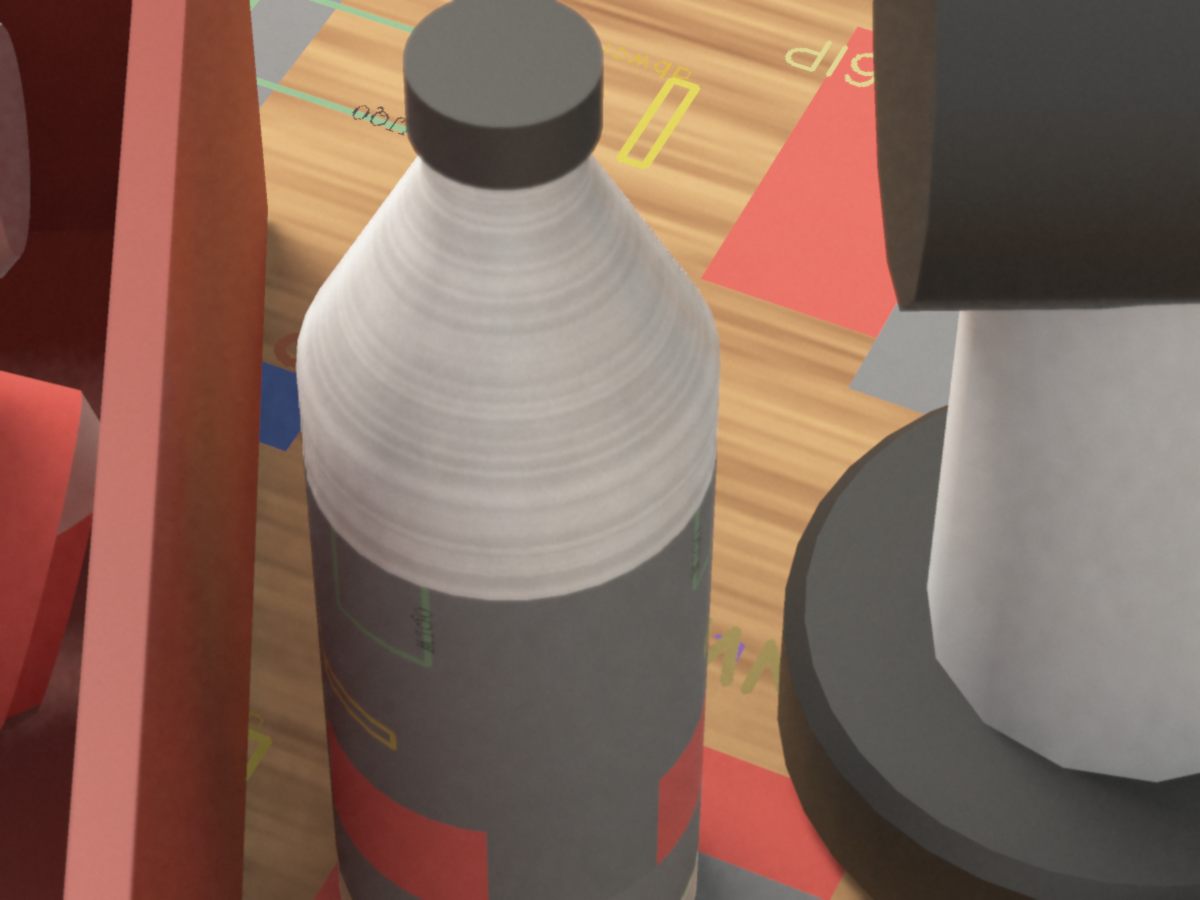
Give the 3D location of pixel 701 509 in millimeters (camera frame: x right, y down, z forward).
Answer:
(17, 10, 596)

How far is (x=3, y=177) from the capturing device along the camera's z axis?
68.9 centimetres

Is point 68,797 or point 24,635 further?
point 68,797

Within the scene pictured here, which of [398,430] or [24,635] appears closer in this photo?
[398,430]

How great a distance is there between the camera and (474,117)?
0.53 m

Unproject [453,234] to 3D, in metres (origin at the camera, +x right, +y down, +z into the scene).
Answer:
(-0.022, -0.033, 0.550)

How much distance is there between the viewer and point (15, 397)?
652 mm

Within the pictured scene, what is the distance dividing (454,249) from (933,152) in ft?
0.24

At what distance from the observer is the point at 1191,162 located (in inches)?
21.21

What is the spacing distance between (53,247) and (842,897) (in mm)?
239

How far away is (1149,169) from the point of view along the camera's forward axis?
53.9cm

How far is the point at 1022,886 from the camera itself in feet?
2.17

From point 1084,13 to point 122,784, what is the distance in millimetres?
178

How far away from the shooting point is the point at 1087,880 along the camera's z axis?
25.91 inches

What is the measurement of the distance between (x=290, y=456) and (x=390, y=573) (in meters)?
0.19

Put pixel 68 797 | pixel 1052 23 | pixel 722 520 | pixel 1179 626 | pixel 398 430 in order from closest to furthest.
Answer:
pixel 1052 23, pixel 398 430, pixel 1179 626, pixel 68 797, pixel 722 520

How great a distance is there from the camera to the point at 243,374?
28.62 inches

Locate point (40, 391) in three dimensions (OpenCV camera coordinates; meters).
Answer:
(-0.102, -0.011, 0.658)

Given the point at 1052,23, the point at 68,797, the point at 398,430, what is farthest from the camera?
the point at 68,797

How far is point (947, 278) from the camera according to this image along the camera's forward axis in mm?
559

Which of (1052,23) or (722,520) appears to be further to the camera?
(722,520)

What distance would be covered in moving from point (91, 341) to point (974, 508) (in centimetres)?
22.6

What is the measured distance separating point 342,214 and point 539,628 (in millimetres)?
251
